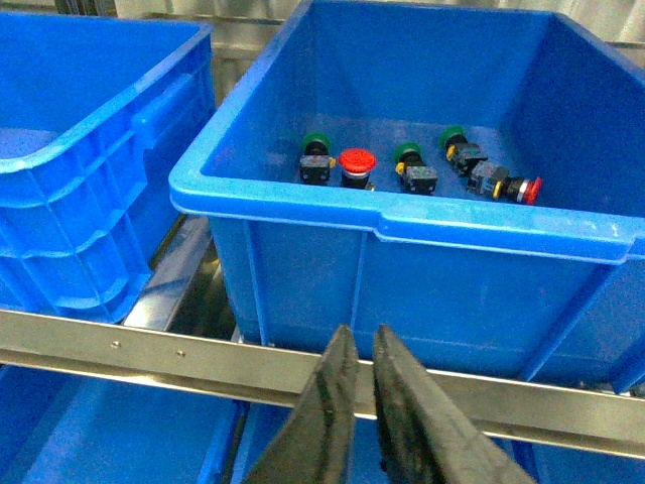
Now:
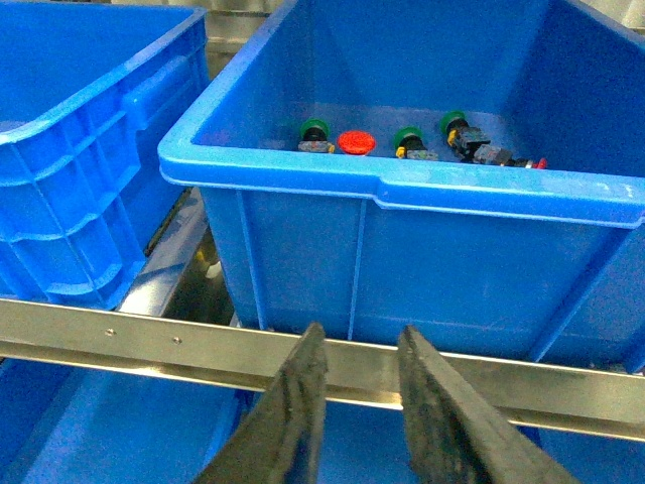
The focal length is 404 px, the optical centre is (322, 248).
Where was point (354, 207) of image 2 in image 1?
[355, 237]
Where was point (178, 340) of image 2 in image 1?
[182, 353]
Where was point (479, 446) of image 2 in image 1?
on the gripper
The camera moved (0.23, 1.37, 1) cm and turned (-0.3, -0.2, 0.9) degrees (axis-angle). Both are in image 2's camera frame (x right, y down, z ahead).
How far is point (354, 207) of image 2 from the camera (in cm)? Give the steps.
Match in image 1: (355, 237)
Lens distortion: small
With the camera's turn undone = (355, 237) rotated by (0.3, 0.2, -0.9) degrees = (356, 234)
Shift in y = 234 − 207 = 27 px
Pixels from centre = 234 − 248 = -14 px
Depth = (focal length × move down − pixels from centre × move ahead) / shift = (404 × 1.37 − (-14) × 1) / 27 = (553.48 − (-14)) / 27 = 567.48 / 27 = 21.0 cm
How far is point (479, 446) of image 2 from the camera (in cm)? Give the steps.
Match in image 1: it moves with the camera, so can't triangulate
Depth ≈ 6.2 cm
